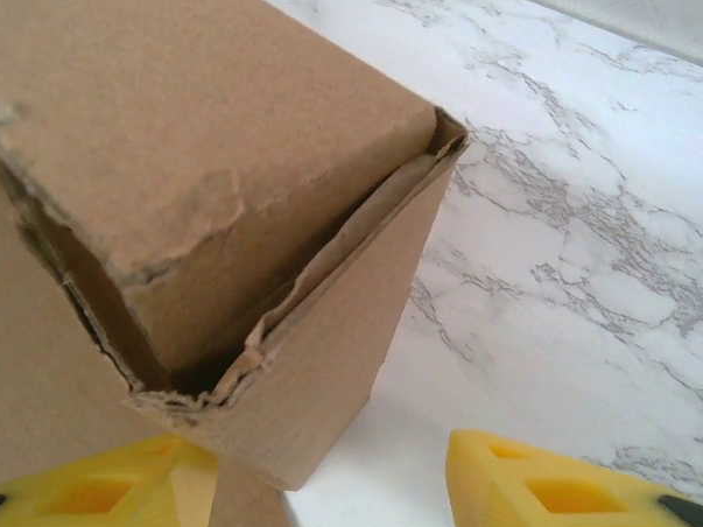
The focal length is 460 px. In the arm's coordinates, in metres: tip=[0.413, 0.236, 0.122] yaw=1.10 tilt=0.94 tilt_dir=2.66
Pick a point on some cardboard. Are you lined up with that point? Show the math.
Cardboard: pixel (39, 394)
Where the gripper would land if it went straight down: (330, 490)
Gap right in the image ≈ -0.127 m
Gap up in the image ≈ 0.036 m
Image right, in the arm's axes = (cos(yaw), sin(yaw)) = (cos(1.10), sin(1.10)) = (0.454, 0.891)
Image up, in the arm's axes = (-sin(yaw), cos(yaw)) = (-0.891, 0.454)
Move = gap right × image right + gap up × image up = -0.127 × (0.454, 0.891) + 0.036 × (-0.891, 0.454) = (-0.090, -0.097) m
Goal = tip + move = (0.413, 0.236) + (-0.090, -0.097) = (0.323, 0.139) m
Distance to move = √((-0.090)² + (-0.097)²) = 0.132 m
Lined up (within 0.02 m)? 0.132 ≥ 0.02, so no
